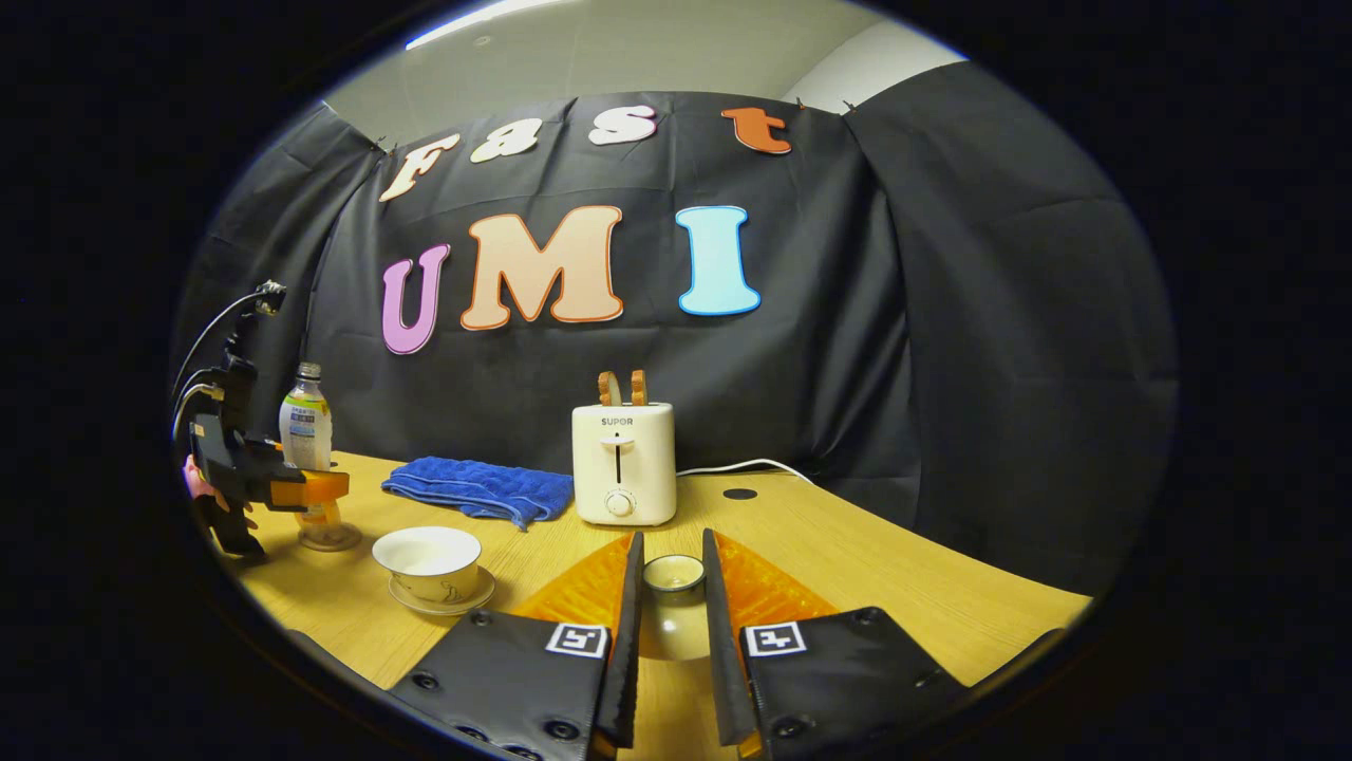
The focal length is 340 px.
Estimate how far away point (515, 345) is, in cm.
67.9
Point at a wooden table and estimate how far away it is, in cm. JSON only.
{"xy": [845, 559], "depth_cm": 26.0}
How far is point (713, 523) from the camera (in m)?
0.41
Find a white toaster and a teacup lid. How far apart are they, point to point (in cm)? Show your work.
White toaster: at (624, 464), depth: about 39.2 cm
Teacup lid: at (674, 575), depth: about 11.7 cm
Gap in the image plane: about 6.3 cm
Depth gap = 39.2 - 11.7 = 27.5 cm
Total distance = sqrt(gap in the image plane^2 + depth gap^2) = sqrt(6.3^2 + 27.5^2) = 28.2 cm
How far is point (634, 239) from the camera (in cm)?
70.1
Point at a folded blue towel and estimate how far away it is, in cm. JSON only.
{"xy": [477, 489], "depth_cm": 42.4}
